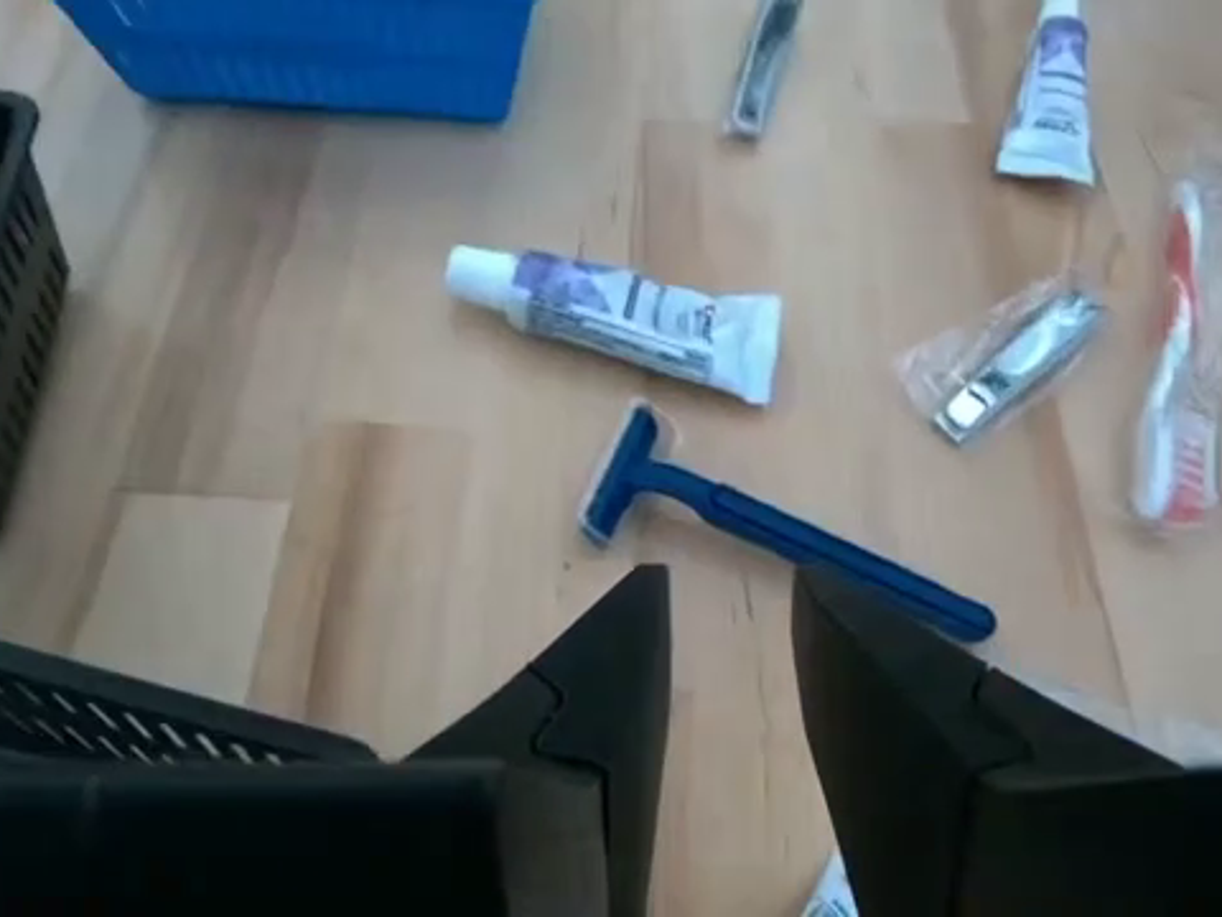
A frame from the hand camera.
**Can u tell how long the small white tube near (x=691, y=334) is
A rough figure will do.**
About 4in.

**Camera-to-small white tube near (x=691, y=334) range? A rough figure will do.**
About 10in.

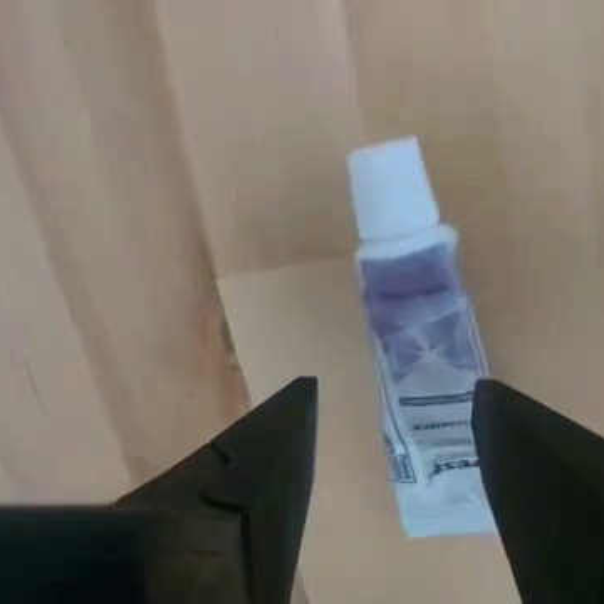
**Camera-to-cap range? A rough figure will do.**
About 4in.

